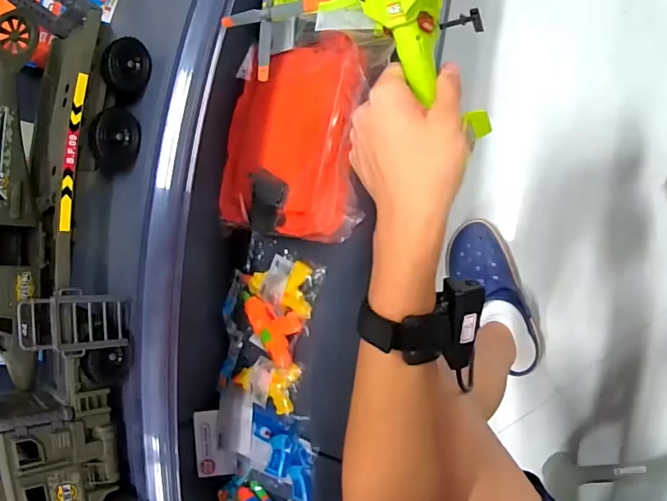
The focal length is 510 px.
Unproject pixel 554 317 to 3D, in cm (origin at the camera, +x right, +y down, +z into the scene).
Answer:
(40.5, 12.7, 86.4)

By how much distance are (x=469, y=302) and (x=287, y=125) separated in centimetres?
63.1

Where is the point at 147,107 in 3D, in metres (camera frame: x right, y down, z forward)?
(-0.212, -0.152, 0.515)

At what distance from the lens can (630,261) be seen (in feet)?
2.595

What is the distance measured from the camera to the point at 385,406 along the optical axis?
35.1 centimetres

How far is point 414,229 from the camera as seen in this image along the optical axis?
13.29 inches

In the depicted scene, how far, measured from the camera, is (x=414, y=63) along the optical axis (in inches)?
14.20

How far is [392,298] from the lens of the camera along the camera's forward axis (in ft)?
1.142

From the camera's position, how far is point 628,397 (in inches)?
31.30

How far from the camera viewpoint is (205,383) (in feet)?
3.248

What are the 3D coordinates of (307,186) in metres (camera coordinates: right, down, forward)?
(-0.047, -0.112, 0.895)

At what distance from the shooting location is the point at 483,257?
2.935ft

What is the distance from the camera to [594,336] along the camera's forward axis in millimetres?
825
